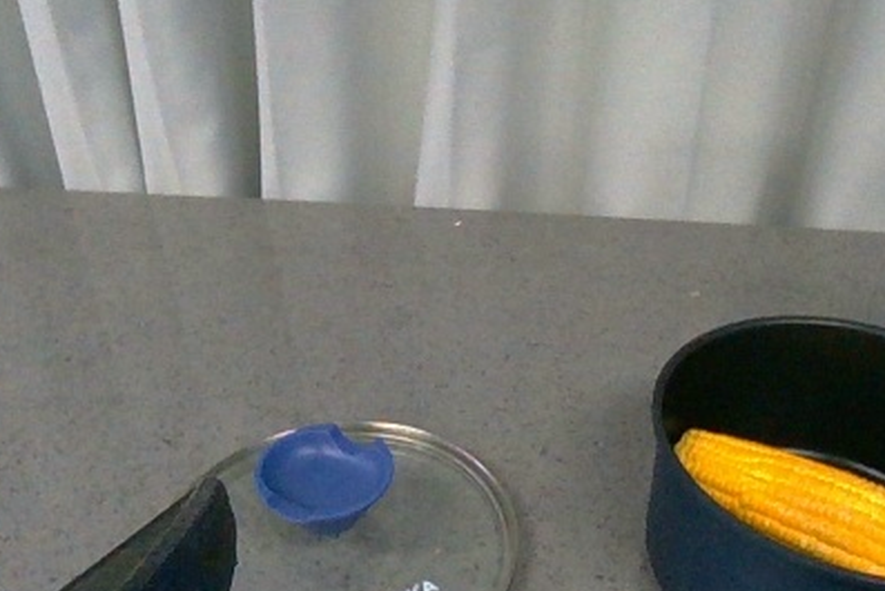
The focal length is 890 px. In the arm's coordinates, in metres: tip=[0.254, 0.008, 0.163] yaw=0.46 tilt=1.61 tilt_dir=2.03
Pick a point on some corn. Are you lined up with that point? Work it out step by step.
Corn: at (805, 505)
Where the gripper would land if lowered vertically: below the image
Offset right in the image ≈ 0.122 m
Offset up in the image ≈ 0.210 m
Image right, in the arm's axes = (cos(yaw), sin(yaw)) = (cos(0.46), sin(0.46)) = (0.896, 0.444)
Image up, in the arm's axes = (-sin(yaw), cos(yaw)) = (-0.444, 0.896)
Move = offset right × image right + offset up × image up = 0.122 × (0.896, 0.444) + 0.210 × (-0.444, 0.896) = (0.016, 0.242) m
Target = tip + move = (0.254, 0.008) + (0.016, 0.242) = (0.270, 0.250) m
Length of the move = √(0.016² + 0.242²) = 0.243 m
Lined up (within 0.02 m)? 0.243 ≥ 0.02, so no
